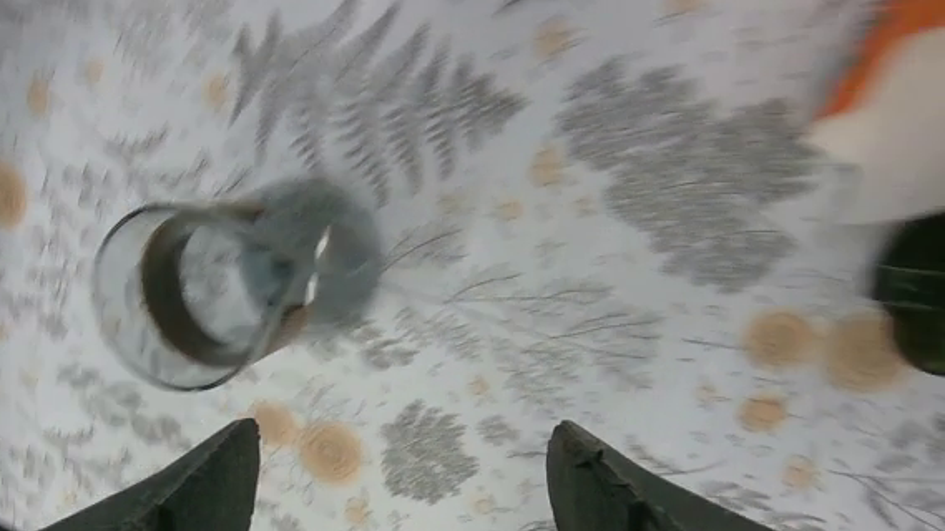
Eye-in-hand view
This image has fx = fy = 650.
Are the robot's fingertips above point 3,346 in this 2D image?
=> No.
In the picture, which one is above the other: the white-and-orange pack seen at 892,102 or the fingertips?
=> The white-and-orange pack seen at 892,102 appears above the fingertips in the picture.
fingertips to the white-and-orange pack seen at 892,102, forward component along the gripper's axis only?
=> Roughly 7.1 inches.
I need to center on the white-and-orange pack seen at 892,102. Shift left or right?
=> Hmm, right.
